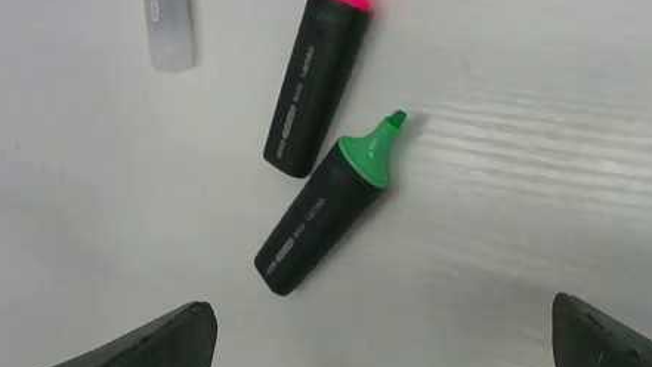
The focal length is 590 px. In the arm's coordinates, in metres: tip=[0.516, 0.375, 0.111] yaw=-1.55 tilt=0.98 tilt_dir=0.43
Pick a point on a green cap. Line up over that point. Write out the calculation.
Green cap: pixel (367, 151)
Going straight down, the gripper lands at: (492, 287)
Error right in the image ≈ -0.044 m
Error up in the image ≈ 0.051 m
Image right, in the arm's axes = (cos(yaw), sin(yaw)) = (cos(-1.55), sin(-1.55)) = (0.021, -1.000)
Image up, in the arm's axes = (-sin(yaw), cos(yaw)) = (1.000, 0.021)
Move = error right · image right + error up · image up = -0.044 · (0.021, -1.000) + 0.051 · (1.000, 0.021) = (0.050, 0.045) m
Target = tip + move = (0.516, 0.375) + (0.050, 0.045) = (0.566, 0.420) m
Length of the move = √(0.050² + 0.045²) = 0.067 m
Lined up before the move (within 0.02 m)? 0.067 ≥ 0.02, so no
